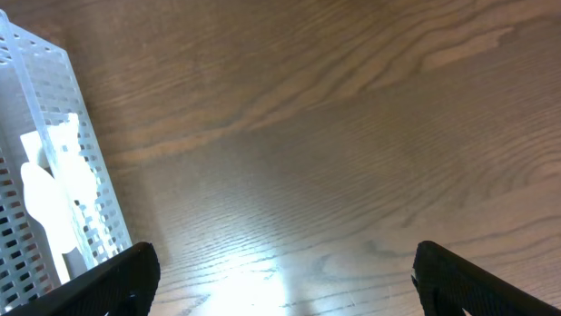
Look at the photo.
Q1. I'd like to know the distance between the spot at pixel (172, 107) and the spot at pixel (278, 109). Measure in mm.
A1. ~126 mm

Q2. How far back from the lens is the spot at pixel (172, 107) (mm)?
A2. ~352 mm

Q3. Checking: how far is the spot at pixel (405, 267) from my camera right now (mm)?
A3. ~377 mm

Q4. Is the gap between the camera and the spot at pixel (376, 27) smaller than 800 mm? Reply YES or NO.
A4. YES

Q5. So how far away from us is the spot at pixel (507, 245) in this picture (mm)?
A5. ~376 mm

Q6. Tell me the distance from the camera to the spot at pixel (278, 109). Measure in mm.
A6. ~355 mm

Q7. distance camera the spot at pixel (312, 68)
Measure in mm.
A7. ~350 mm

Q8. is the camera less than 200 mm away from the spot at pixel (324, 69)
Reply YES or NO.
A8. NO

